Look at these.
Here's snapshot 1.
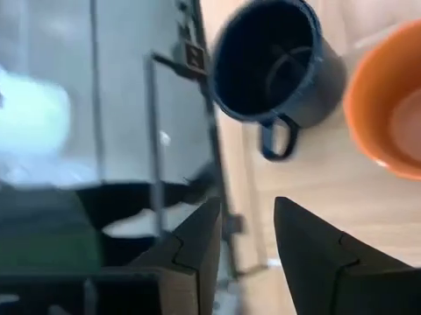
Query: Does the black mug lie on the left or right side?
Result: right
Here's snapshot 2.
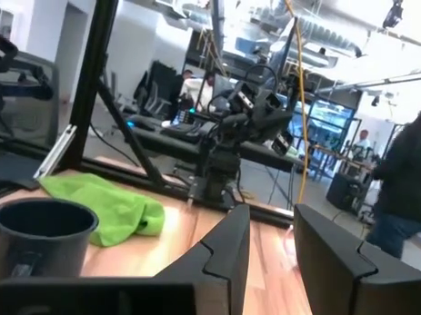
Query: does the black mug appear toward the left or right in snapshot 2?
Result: left
